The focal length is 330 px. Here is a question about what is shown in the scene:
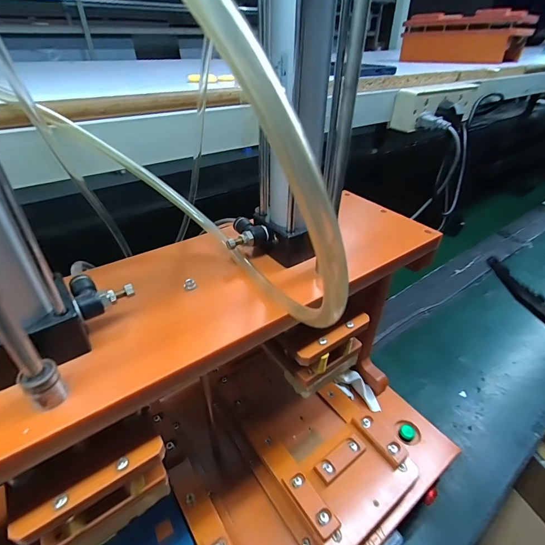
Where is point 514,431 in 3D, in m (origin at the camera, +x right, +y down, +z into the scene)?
(0.384, 0.252, 0.525)

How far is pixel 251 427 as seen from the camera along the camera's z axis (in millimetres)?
357

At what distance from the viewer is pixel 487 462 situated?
486 mm

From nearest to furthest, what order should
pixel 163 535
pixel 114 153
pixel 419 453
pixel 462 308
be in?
pixel 114 153
pixel 163 535
pixel 419 453
pixel 462 308

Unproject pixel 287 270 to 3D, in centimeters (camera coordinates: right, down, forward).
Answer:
(1.1, -0.2, 24.7)

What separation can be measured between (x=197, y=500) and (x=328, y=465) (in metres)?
0.126

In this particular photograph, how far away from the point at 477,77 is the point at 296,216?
0.553 metres

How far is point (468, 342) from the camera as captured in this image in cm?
66.5

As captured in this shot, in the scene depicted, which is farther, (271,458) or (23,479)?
(271,458)

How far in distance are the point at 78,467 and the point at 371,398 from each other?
336mm

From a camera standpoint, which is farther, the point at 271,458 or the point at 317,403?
the point at 317,403

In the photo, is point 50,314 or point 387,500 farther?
point 387,500

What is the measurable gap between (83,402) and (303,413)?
0.269 metres

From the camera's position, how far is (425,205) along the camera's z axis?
518 mm

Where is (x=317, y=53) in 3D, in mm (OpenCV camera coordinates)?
(24, -120, 180)

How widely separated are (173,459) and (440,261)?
1.057 meters

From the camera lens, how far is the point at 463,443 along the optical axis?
505mm

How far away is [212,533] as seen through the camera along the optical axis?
279 millimetres

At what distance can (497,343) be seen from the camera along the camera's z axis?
67.2cm

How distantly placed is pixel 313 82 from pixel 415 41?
31.75 inches

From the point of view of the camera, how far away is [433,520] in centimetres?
41.9

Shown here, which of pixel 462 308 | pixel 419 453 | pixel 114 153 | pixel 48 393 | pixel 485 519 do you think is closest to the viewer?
pixel 48 393

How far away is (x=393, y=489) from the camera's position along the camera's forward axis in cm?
31.4
